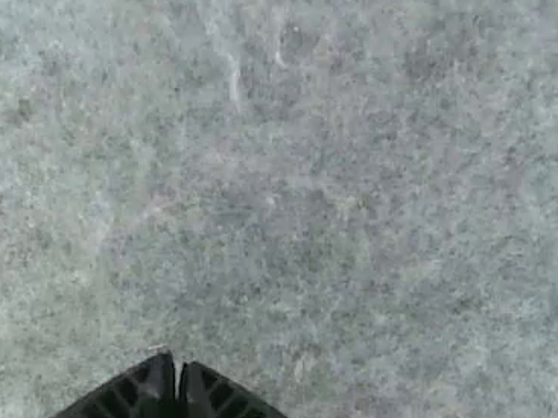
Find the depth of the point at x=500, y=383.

approx. 15.4 cm

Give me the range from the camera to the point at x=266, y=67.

approx. 15.3 cm

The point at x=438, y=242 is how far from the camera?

approx. 15.5 cm

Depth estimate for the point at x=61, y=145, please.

approx. 14.6 cm

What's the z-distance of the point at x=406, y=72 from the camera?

approx. 15.7 cm

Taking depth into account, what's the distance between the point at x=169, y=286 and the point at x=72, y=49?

approx. 5.5 cm

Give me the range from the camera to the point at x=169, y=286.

approx. 14.6 cm

